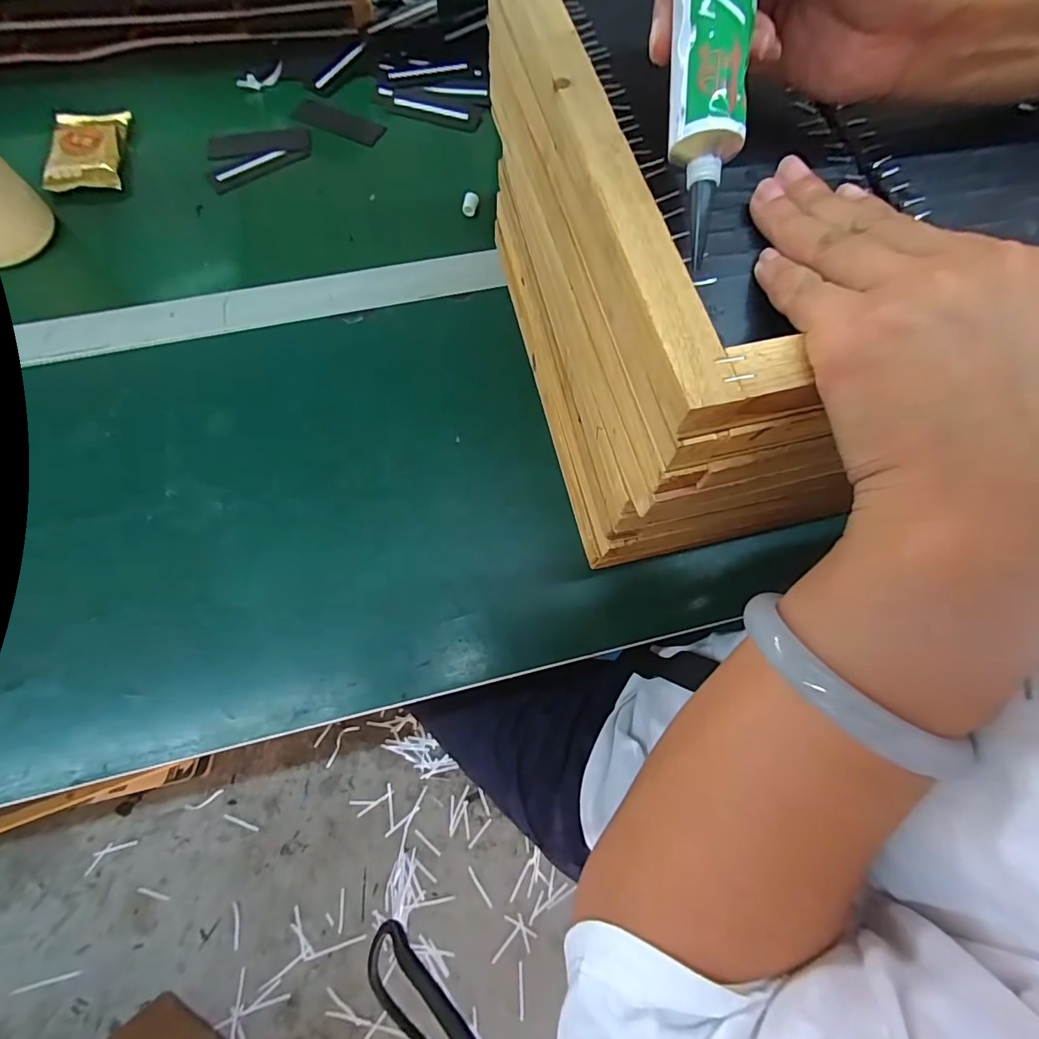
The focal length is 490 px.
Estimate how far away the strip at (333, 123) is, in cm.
47.5
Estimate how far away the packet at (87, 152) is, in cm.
44.6
